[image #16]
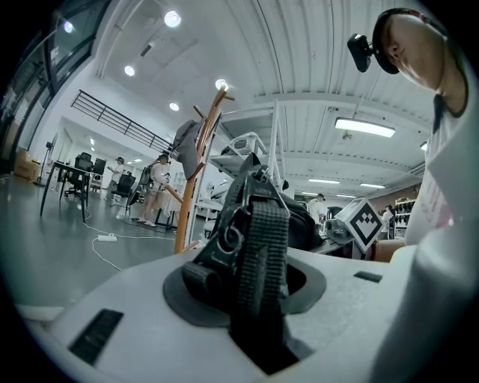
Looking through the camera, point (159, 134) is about 474 cm away.
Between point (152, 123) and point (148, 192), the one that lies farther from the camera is point (152, 123).
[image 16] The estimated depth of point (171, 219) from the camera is 232 cm.
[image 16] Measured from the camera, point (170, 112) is 438 cm away.
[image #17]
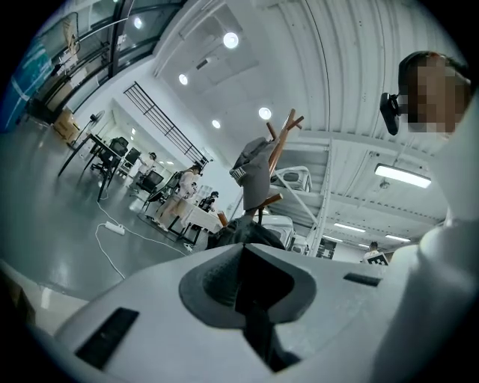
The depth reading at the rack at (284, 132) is 45 cm.
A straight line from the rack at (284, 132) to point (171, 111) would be 603 cm long.
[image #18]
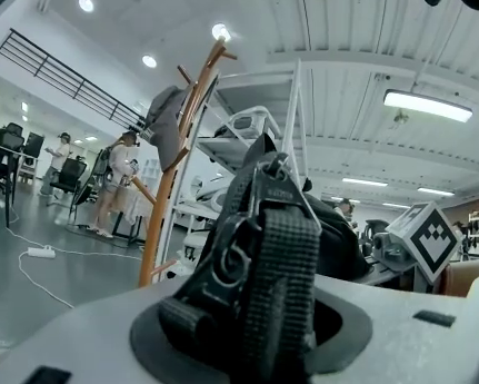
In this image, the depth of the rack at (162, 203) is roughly 44 cm.
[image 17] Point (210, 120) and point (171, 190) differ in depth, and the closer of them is point (171, 190).
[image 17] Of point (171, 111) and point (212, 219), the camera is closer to point (212, 219).
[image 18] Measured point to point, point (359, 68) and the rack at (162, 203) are 207 cm apart.
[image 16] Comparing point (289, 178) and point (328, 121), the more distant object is point (289, 178).
